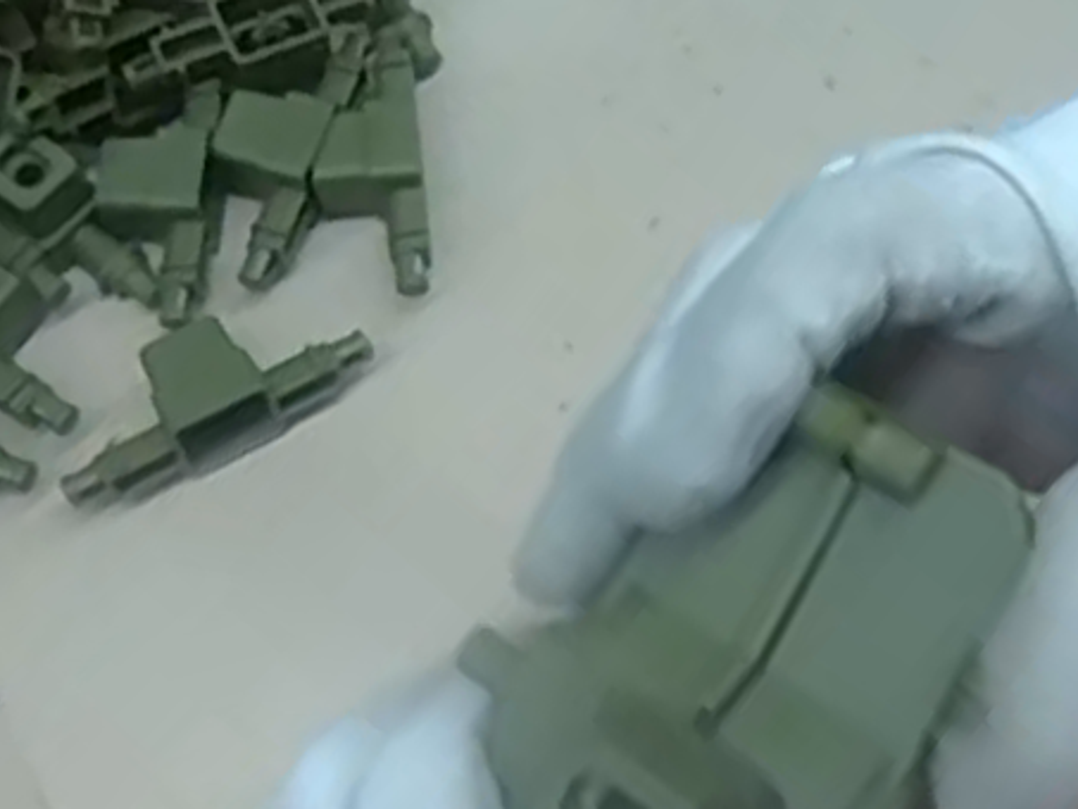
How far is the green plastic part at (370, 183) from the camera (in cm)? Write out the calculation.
Edge pixels: (385, 51), (407, 294)
Physical size: about 5.6 cm
Size in pixels = sqrt((407 - 385)^2 + (294 - 51)^2) = 244 px
Focal length: about 1530 px
Depth = focal length * physical size / size in pixels = 1530 * 5.6 / 244 = 35.1 cm
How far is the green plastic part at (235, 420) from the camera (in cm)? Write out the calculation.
Edge pixels: (61, 488), (365, 336)
Physical size: about 7.3 cm
Size in pixels = sqrt((365 - 61)^2 + (488 - 336)^2) = 340 px
Depth = focal length * physical size / size in pixels = 1530 * 7.3 / 340 = 32.9 cm
